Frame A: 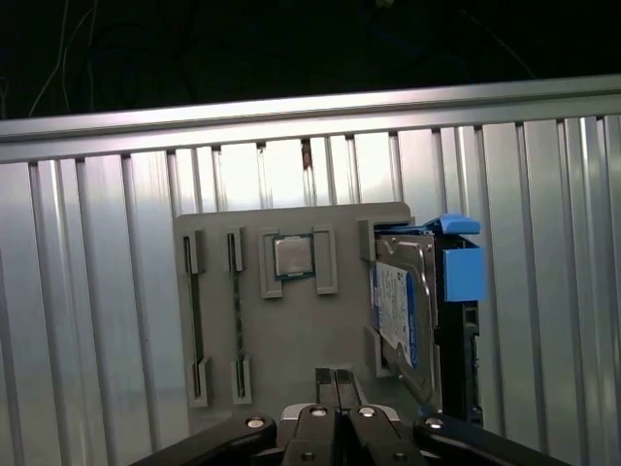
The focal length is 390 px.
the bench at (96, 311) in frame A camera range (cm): 34
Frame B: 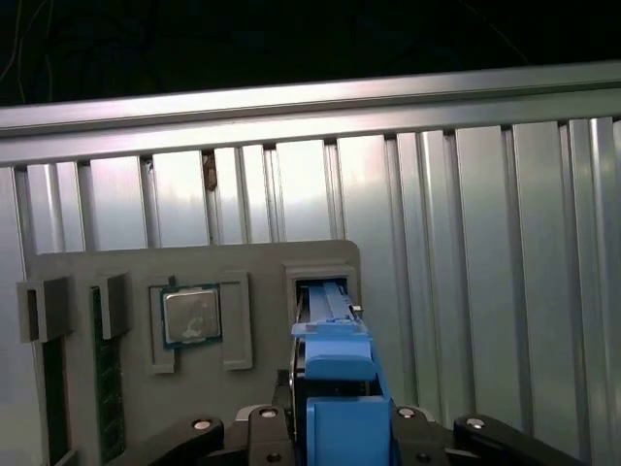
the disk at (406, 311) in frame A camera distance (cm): 24
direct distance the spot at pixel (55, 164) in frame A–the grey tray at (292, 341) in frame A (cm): 26
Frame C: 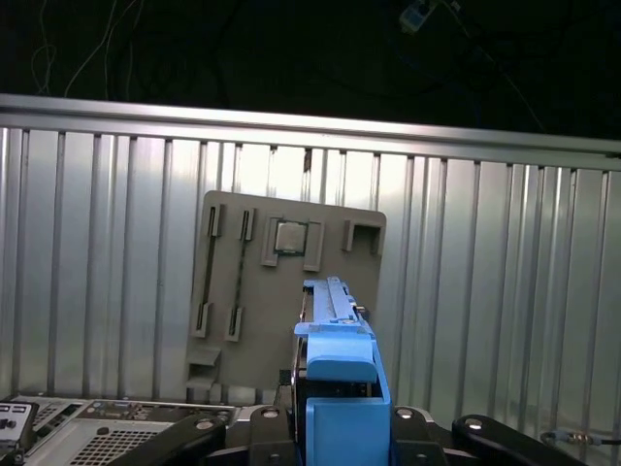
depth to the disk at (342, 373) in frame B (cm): 11
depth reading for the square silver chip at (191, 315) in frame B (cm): 23
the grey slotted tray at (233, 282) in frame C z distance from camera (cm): 43
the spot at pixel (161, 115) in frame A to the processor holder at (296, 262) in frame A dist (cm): 18
